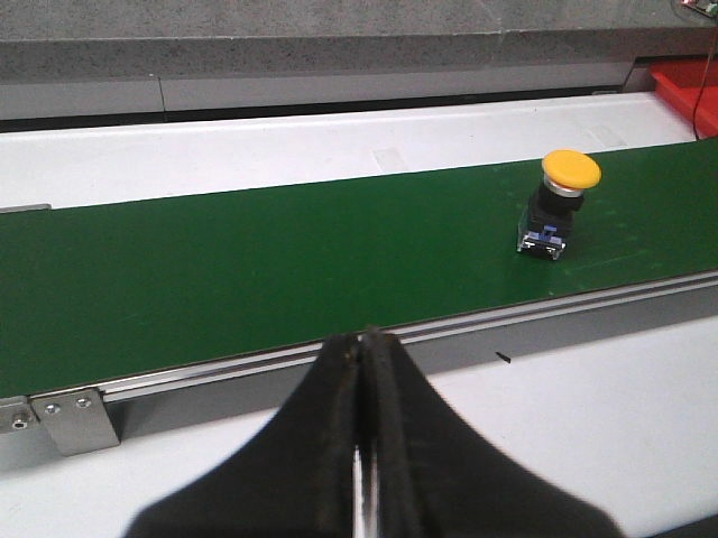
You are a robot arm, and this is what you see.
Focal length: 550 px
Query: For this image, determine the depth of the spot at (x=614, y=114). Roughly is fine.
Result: approximately 704mm
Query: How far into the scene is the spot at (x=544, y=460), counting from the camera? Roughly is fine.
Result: approximately 372mm
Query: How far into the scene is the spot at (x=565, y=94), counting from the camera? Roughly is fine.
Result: approximately 730mm
